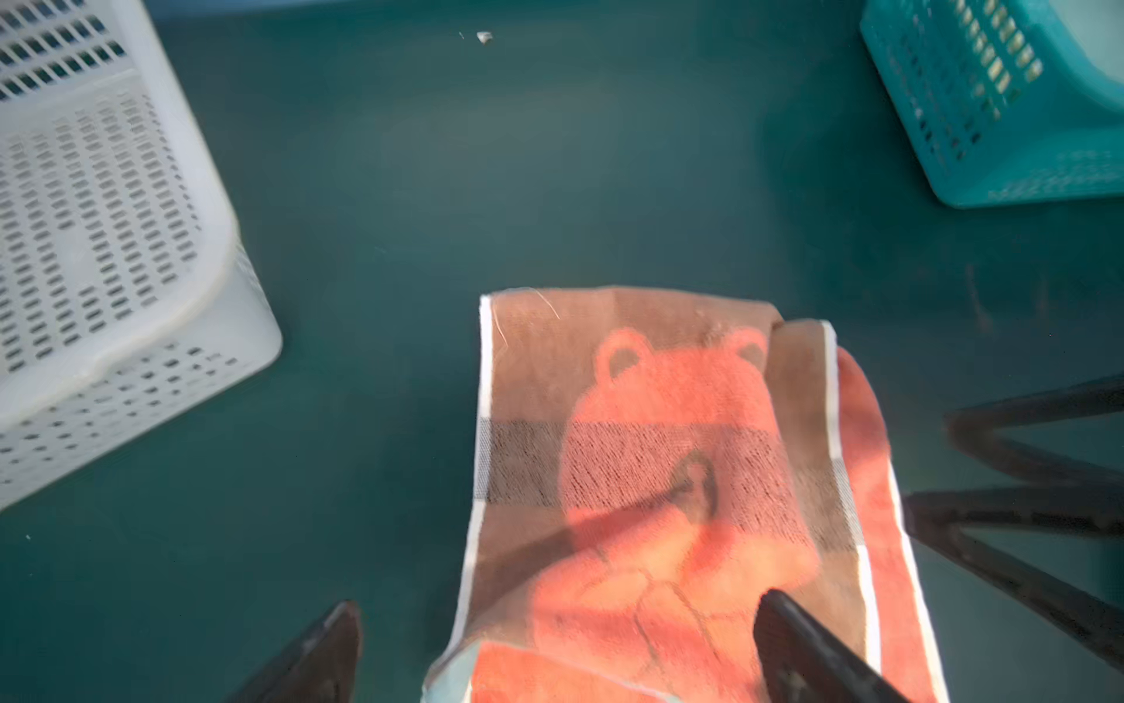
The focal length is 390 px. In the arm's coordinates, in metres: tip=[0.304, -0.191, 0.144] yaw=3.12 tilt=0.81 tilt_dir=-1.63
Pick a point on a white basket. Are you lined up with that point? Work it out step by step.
White basket: at (138, 323)
Spot straight below the gripper: (544, 559)
Offset right in the image ≈ -0.150 m
Offset up in the image ≈ 0.083 m
Image right, in the arm's axes = (cos(yaw), sin(yaw)) = (cos(3.12), sin(3.12)) = (-1.000, 0.022)
Image up, in the arm's axes = (-sin(yaw), cos(yaw)) = (-0.022, -1.000)
Move = offset right · image right + offset up · image up = -0.150 · (-1.000, 0.022) + 0.083 · (-0.022, -1.000) = (0.148, -0.086) m
New position = tip + move = (0.304, -0.191) + (0.148, -0.086) = (0.452, -0.277) m
Length of the move = √(0.148² + (-0.086)²) = 0.171 m
Lined up (within 0.02 m)? 0.171 ≥ 0.02, so no
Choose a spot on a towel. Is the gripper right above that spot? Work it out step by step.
Towel: at (685, 472)
Spot straight below the gripper: (544, 559)
Offset right in the image ≈ 0.079 m
Offset up in the image ≈ 0.042 m
Image right, in the arm's axes = (cos(yaw), sin(yaw)) = (cos(3.12), sin(3.12)) = (-1.000, 0.022)
Image up, in the arm's axes = (-sin(yaw), cos(yaw)) = (-0.022, -1.000)
Move = offset right · image right + offset up · image up = 0.079 · (-1.000, 0.022) + 0.042 · (-0.022, -1.000) = (-0.080, -0.040) m
New position = tip + move = (0.304, -0.191) + (-0.080, -0.040) = (0.224, -0.231) m
Length of the move = √((-0.080)² + (-0.040)²) = 0.089 m
Lined up (within 0.02 m)? 0.089 ≥ 0.02, so no
